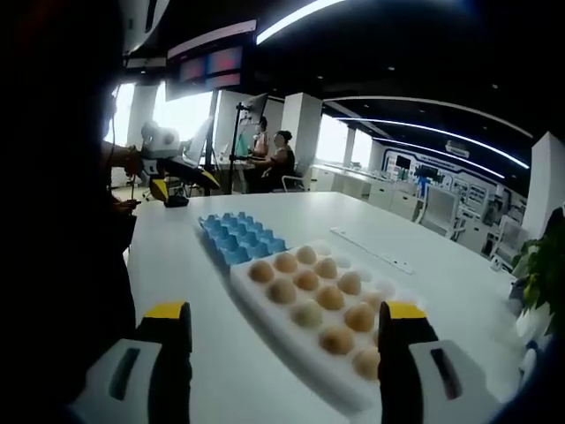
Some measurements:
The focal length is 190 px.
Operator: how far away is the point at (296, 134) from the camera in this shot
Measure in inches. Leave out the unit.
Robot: 169.3
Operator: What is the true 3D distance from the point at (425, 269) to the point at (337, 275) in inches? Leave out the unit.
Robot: 13.1
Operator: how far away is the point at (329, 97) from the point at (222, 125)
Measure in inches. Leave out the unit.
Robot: 112.4
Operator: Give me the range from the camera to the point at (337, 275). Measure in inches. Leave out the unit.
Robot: 12.0
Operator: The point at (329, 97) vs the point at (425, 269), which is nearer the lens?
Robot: point at (425, 269)
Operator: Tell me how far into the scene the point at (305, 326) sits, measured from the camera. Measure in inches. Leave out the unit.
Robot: 7.8
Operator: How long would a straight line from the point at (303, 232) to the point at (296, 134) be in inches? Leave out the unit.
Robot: 170.2
